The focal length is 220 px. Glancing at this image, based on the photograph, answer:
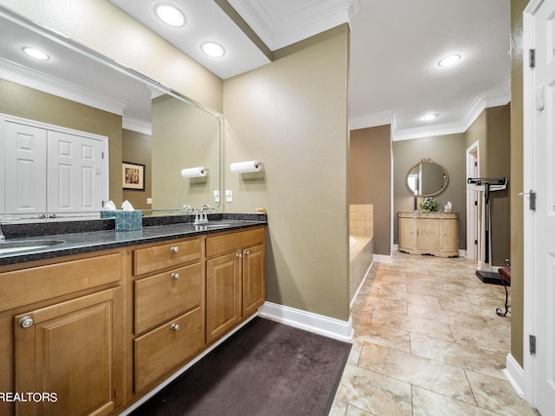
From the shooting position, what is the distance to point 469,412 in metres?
1.12

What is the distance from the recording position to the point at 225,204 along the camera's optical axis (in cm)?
243

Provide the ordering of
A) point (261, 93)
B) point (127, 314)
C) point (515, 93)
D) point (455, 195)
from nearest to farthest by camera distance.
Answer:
point (127, 314)
point (515, 93)
point (261, 93)
point (455, 195)

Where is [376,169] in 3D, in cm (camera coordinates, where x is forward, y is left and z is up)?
(418, -186, 74)

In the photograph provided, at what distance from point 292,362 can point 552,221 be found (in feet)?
5.33

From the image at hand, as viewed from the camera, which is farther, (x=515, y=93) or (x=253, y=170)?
(x=253, y=170)

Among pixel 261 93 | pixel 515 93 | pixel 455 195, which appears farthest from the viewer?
pixel 455 195

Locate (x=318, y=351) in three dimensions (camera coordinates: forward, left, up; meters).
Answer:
(1.63, -0.30, -1.05)

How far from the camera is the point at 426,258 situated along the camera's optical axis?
433 cm

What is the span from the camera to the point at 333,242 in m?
1.85

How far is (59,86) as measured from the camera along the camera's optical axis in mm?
1328

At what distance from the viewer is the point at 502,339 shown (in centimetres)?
172

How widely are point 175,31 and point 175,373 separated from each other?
2.44 metres

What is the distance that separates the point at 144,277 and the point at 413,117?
4.94m

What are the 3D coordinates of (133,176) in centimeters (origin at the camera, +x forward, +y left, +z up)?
(172, 110, 24)

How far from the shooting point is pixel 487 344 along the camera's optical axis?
65.8 inches

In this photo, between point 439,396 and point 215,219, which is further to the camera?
point 215,219

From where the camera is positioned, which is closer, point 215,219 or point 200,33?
point 200,33

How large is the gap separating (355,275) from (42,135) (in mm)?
2831

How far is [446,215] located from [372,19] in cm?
391

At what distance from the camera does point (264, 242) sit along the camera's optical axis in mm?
2147

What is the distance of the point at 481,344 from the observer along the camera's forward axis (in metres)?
1.67

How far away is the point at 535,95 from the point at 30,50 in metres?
2.69
